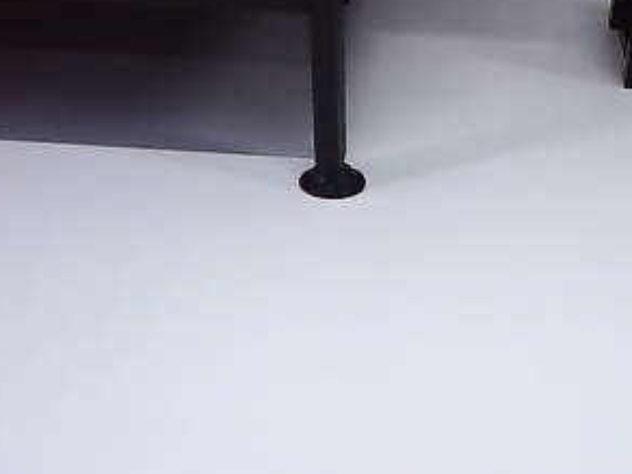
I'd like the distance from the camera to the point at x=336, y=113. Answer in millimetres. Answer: 413 millimetres or so.
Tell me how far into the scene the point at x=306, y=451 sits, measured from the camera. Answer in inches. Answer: The depth is 11.5 inches.
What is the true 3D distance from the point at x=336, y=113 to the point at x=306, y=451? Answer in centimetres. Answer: I'd say 16.7 centimetres.
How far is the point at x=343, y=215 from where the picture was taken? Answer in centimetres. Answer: Looks like 41.7 centimetres.
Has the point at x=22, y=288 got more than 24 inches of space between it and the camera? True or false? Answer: False.
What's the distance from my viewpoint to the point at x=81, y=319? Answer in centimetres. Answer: Somewhere near 35.5 centimetres.
